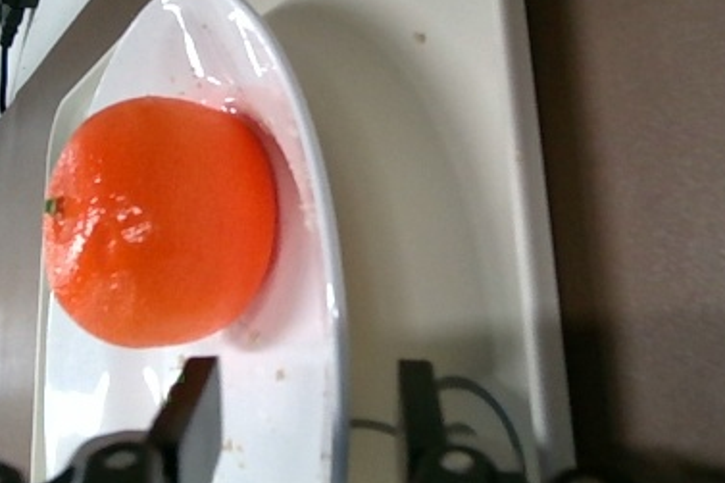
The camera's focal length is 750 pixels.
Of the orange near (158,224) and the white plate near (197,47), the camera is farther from the white plate.
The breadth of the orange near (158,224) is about 0.068 m.
